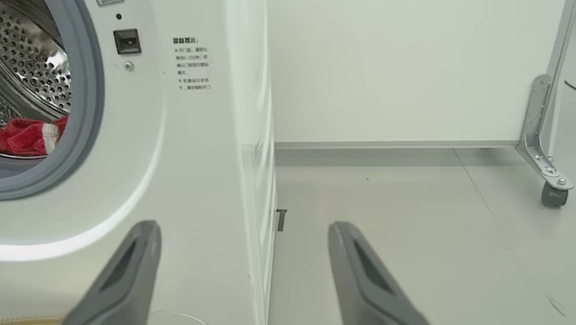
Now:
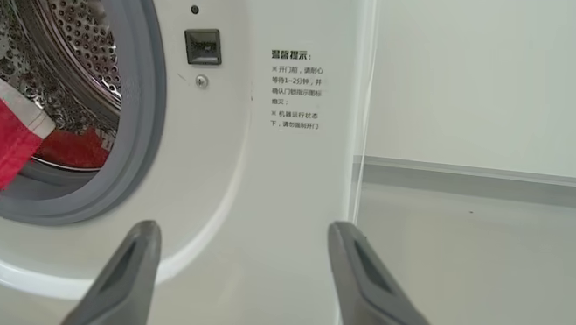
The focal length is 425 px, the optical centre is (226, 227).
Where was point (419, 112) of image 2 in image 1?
[316, 100]
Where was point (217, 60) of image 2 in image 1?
[138, 50]
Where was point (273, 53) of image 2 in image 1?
[174, 40]
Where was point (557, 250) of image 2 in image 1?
[437, 199]
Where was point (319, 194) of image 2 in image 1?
[220, 138]
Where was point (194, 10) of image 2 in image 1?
[118, 16]
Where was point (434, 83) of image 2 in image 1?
[324, 75]
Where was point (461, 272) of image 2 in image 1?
[363, 225]
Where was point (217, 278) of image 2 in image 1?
[157, 218]
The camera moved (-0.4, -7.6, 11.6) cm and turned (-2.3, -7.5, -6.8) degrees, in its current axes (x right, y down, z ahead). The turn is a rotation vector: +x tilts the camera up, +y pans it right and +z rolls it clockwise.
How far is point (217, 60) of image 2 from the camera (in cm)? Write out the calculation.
Same point in image 1: (138, 50)
Lens distortion: small
With the camera's turn undone = (138, 50) rotated by (2.3, 7.5, 6.8) degrees = (216, 27)
Shift in y = 27 - 60 = -33 px
Pixels from centre = 27 - 227 = -200 px
Depth = (focal length × move down - pixels from centre × move ahead) / shift = (425 × (-7.6) - (-200) × 11.6) / (-33) = (-3230 - (-2320)) / (-33) = -910 / (-33) = 27.6 cm
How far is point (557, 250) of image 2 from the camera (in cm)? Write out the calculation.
Same point in image 1: (437, 199)
Lens distortion: too large to triangulate
Estimated depth ≈ 74.8 cm
